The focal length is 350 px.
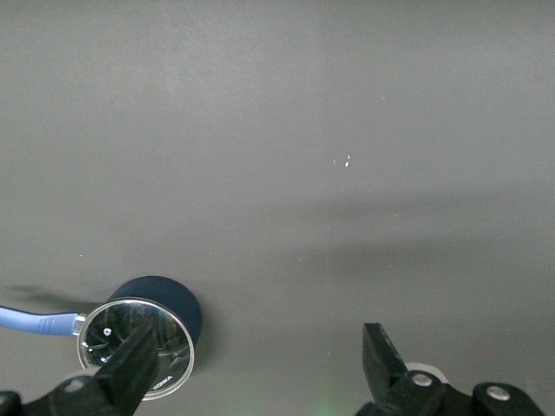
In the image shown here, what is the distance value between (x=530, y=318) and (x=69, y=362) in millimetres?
802

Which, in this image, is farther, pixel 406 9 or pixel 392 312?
pixel 392 312

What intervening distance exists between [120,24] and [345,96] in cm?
32.4

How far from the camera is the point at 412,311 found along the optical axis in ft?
1.910

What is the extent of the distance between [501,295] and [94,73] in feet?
2.357

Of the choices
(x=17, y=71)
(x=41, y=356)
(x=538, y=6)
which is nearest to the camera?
(x=538, y=6)

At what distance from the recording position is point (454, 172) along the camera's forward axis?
52.5 cm

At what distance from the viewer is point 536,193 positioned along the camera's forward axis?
53.1cm

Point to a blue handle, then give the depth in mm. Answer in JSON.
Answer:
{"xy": [31, 320], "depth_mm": 503}

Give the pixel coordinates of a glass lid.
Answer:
(157, 309)

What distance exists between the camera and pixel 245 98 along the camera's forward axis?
50.3 centimetres

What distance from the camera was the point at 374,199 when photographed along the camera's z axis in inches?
21.14

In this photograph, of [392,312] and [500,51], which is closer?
[500,51]

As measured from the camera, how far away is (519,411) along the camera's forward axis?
8.7 cm

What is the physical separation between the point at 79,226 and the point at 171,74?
276mm

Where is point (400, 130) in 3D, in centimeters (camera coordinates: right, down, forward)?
(17.9, -11.3, 51.1)

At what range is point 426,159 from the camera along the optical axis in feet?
1.709

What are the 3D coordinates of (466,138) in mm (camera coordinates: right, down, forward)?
(278, -102, 512)

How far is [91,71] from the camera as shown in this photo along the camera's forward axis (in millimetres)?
498
